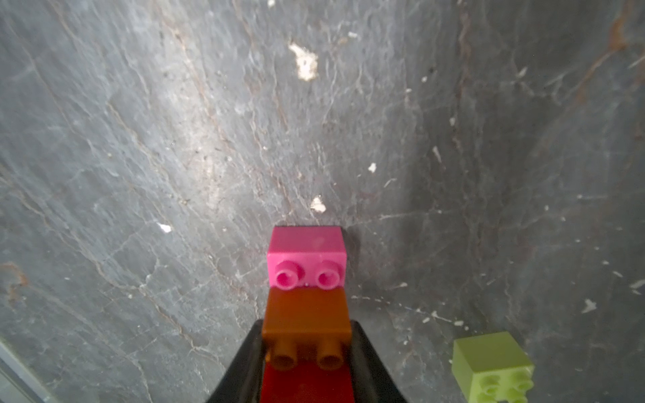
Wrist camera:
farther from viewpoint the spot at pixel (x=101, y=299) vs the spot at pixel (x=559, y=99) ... the spot at pixel (x=101, y=299)
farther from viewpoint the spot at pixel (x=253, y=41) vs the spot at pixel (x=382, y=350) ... the spot at pixel (x=382, y=350)
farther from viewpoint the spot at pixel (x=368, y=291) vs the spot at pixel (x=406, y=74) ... the spot at pixel (x=368, y=291)
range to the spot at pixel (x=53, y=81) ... 0.08 m
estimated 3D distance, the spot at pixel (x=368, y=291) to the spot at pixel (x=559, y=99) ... 0.11 m
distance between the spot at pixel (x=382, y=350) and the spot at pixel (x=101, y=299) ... 0.17 m
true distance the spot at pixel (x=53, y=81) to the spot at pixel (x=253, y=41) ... 0.07 m
